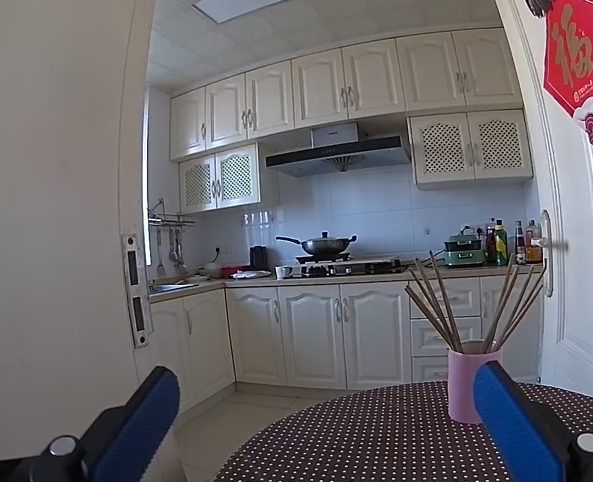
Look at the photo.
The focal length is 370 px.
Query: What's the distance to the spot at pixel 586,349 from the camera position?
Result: 0.64 m
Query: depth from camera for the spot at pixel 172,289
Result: 2.07 m
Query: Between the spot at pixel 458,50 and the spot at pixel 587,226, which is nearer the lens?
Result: the spot at pixel 587,226
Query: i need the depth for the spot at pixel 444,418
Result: 0.46 m
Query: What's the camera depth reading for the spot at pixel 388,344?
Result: 1.98 m
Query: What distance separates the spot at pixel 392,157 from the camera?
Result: 2.22 m
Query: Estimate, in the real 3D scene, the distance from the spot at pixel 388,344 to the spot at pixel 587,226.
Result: 1.48 m
